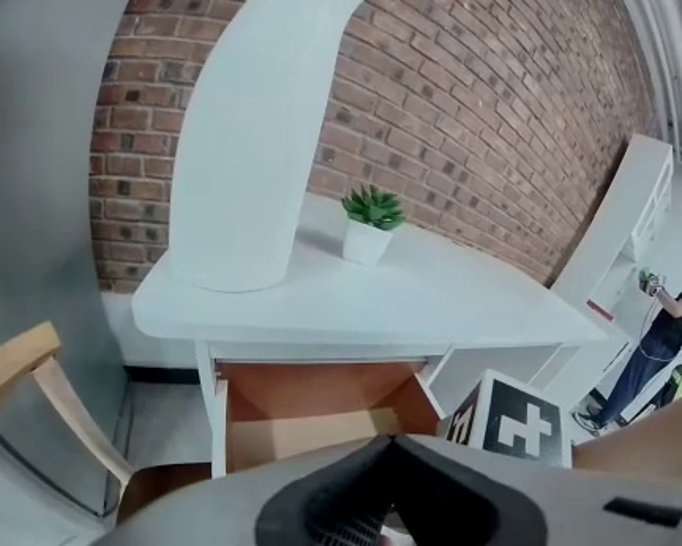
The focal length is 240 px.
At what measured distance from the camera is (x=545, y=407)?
96 millimetres

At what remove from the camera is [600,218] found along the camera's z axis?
94.9cm

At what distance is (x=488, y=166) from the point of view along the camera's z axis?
784 millimetres

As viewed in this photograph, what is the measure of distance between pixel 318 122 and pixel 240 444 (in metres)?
0.368

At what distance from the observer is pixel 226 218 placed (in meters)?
0.145

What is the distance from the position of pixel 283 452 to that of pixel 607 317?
6.778 feet

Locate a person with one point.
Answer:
(662,344)

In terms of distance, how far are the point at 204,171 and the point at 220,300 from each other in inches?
3.02

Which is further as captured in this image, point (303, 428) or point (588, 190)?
point (588, 190)

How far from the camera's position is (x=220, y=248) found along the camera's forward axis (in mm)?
149

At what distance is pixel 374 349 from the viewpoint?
10.30 inches

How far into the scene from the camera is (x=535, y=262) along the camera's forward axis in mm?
1124

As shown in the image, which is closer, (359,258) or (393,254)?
(359,258)

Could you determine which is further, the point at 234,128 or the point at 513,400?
the point at 234,128

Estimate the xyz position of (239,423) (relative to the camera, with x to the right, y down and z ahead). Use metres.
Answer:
(-0.156, 0.209, 0.298)

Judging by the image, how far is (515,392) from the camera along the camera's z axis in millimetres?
107

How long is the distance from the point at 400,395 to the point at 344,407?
0.102 m

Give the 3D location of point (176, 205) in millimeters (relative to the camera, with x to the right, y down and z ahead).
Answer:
(-103, -44, 142)
